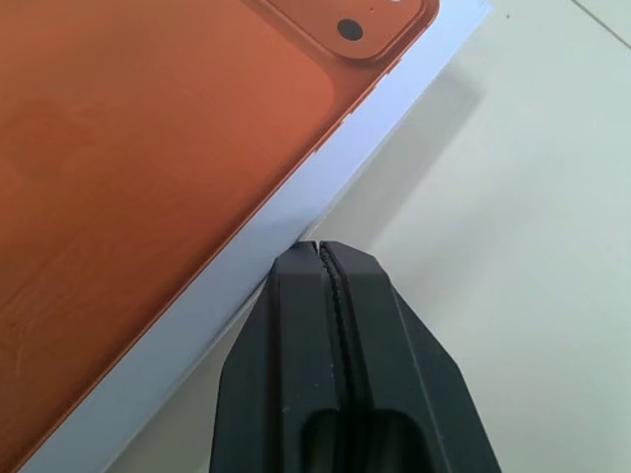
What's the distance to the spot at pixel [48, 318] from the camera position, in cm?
7.9 cm or so.
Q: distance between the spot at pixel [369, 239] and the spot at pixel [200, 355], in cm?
Just about 7.6 cm.
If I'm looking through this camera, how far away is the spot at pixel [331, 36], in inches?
Maybe 4.5 in.
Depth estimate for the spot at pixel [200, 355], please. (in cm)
The camera is 8.3 cm from the spot at pixel [200, 355].
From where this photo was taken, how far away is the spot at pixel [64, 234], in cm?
About 8.4 cm from the camera.
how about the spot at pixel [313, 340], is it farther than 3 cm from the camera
yep
